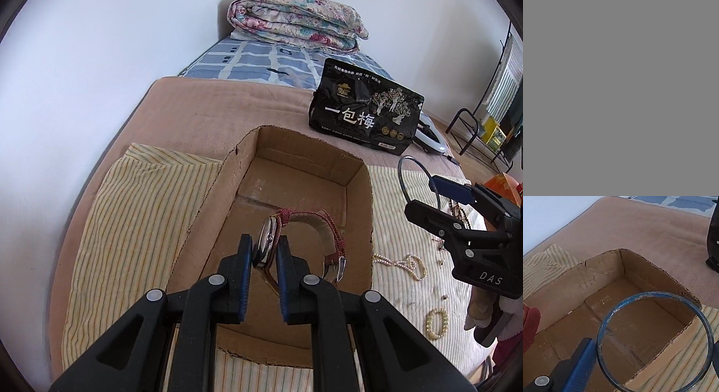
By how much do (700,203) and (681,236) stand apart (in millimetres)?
225

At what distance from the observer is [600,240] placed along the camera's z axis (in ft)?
1.47

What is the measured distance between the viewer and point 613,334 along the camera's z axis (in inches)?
10.63

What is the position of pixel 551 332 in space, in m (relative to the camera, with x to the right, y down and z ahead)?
(-0.106, 0.057, 0.295)

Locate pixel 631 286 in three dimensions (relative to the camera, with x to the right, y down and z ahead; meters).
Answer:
(0.017, -0.012, 0.324)

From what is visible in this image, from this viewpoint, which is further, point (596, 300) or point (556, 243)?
point (556, 243)

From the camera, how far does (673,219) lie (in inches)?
18.21

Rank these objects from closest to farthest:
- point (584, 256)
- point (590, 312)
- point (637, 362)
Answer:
point (637, 362)
point (590, 312)
point (584, 256)

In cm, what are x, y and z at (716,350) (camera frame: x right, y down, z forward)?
(5.1, 3.1, 9.9)

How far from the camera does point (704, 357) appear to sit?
229 mm

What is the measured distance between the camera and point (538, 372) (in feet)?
0.82

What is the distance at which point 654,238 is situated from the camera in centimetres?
42.6

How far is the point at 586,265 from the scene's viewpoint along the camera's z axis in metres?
0.30

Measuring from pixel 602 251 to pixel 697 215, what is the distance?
0.25 metres

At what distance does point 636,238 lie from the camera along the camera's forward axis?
1.427 feet

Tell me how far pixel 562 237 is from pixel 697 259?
32.8 centimetres

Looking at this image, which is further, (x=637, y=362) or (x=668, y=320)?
(x=668, y=320)

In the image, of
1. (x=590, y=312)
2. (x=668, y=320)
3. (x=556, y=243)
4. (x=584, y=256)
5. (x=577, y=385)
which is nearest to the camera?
(x=577, y=385)

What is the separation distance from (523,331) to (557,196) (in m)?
0.45

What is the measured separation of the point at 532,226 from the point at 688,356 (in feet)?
1.52

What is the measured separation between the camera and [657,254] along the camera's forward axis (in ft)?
1.26

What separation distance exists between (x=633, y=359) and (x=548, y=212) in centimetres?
43.8

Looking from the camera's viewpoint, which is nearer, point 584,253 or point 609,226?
point 584,253
